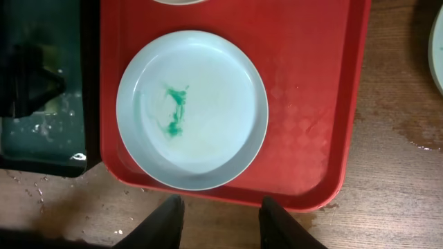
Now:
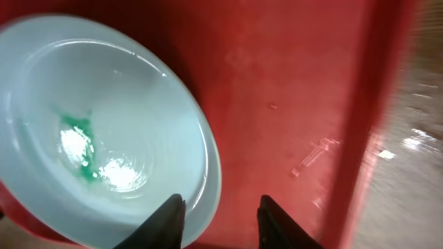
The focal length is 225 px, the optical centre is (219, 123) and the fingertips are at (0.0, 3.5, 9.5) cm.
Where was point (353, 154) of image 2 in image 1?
[342, 116]
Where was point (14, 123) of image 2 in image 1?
[134, 95]
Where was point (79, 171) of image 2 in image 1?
[166, 128]
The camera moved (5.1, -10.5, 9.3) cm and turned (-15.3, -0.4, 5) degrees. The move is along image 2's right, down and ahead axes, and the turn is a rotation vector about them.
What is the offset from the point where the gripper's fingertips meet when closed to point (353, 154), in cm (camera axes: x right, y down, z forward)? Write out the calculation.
Same point in image 1: (342, 116)
Lens distortion: small
With the camera's turn undone = (342, 116) rotated by (15.3, 0.4, -5) degrees = (347, 42)
Shift in y = 42 - 154 = -112 px
Pixels from centre = 42 - 123 = -81 px
Depth = (focal length · move down - pixels from centre · move ahead) / shift = (225 · (-10.5) - (-81) · 9.3) / (-112) = (-2362.5 - (-753.3)) / (-112) = -1609.2 / (-112) = 14.4 cm
Right of the camera = (x - centre x) · depth / focal length = (353 - 219) · 14.4 / 225 = 8.6 cm
Down from the camera = (y - centre y) · depth / focal length = (154 - 123) · 14.4 / 225 = 2.0 cm
Offset = (right, down, depth) - fingertips = (8.6, 2.0, 14.4) - (0.0, 3.5, 9.5) = (8.6, -1.5, 4.9) cm
Would closing now pinch that exact spot? no
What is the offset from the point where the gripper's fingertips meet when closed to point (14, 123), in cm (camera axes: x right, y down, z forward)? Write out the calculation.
Same point in image 1: (134, 95)
Lens distortion: small
With the camera's turn undone = (134, 95) rotated by (15.3, 0.4, -5) degrees = (125, 39)
Shift in x = 125 - 14 = 111 px
Pixels from centre = 125 - 219 = -94 px
Depth = (focal length · move right - pixels from centre · move ahead) / shift = (225 · 5.1 - (-94) · 9.3) / 111 = (1147.5 - (-874.2)) / 111 = 2021.7 / 111 = 18.2 cm
Right of the camera = (x - centre x) · depth / focal length = (14 - 219) · 18.2 / 225 = -16.6 cm
Down from the camera = (y - centre y) · depth / focal length = (123 - 123) · 18.2 / 225 = 0.0 cm
Offset = (right, down, depth) - fingertips = (-16.6, 0.0, 18.2) - (0.0, 3.5, 9.5) = (-16.6, -3.5, 8.7) cm
Would closing now pinch that exact spot? no
